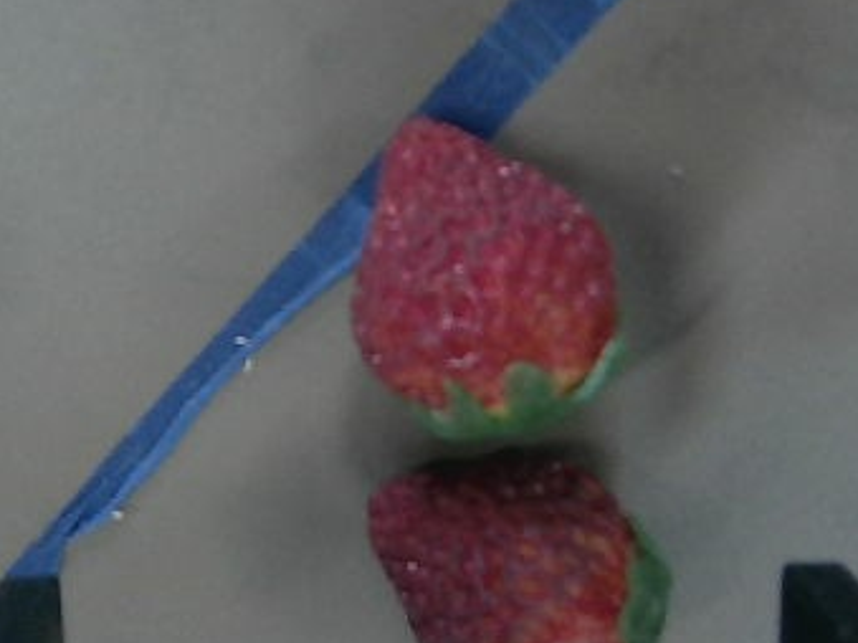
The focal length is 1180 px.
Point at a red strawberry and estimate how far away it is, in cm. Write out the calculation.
Position in the image: (532, 588)
Edge pixels: (419, 637), (639, 534)
Size in pixels = √((639 − 419)² + (637 − 534)²) = 243 px
Actual size ≈ 3.1 cm
Distance from the camera = focal length × actual size / size in pixels = 1180 × 3.1 / 243 = 15.1 cm
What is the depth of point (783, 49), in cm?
14.3
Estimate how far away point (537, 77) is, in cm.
14.8
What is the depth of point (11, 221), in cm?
16.2
